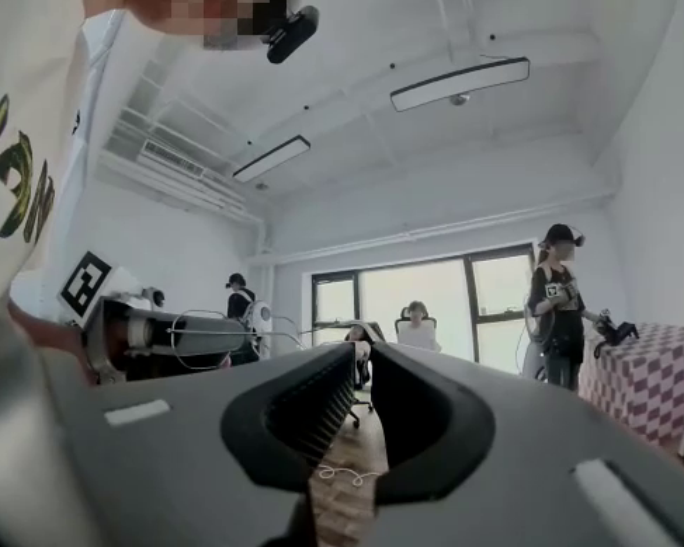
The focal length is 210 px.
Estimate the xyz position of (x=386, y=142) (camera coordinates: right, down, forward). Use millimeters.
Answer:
(587, -1785, 2509)

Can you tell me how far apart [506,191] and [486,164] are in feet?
1.585

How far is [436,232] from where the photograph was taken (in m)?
2.549

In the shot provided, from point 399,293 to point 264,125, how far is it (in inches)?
120.65

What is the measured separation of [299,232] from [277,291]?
1.248 meters

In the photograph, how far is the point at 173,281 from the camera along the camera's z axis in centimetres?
300.1

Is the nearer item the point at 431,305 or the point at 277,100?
the point at 277,100

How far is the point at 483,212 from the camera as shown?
225.9 centimetres

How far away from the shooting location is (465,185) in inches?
94.08

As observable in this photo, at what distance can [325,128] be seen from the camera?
7.796 feet

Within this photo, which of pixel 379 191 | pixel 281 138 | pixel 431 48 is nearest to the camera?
pixel 431 48

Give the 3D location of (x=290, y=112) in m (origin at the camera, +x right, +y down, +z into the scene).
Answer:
(-0.690, -1.919, 2.138)

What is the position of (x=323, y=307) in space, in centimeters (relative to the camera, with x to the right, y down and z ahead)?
(-32.9, 61.7, 385.0)

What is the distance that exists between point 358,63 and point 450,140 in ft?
5.430

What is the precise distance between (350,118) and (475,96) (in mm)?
1552

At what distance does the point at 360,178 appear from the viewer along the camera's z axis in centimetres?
318.8

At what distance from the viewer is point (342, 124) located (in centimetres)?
229.1

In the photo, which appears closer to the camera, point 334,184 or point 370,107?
point 370,107

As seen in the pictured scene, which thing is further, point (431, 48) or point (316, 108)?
point (316, 108)

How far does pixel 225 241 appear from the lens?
3.696 m

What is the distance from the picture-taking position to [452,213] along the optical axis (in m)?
2.454

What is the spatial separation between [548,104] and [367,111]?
243.0 cm

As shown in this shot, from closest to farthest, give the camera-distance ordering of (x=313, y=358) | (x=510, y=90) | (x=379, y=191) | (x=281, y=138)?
1. (x=313, y=358)
2. (x=510, y=90)
3. (x=281, y=138)
4. (x=379, y=191)
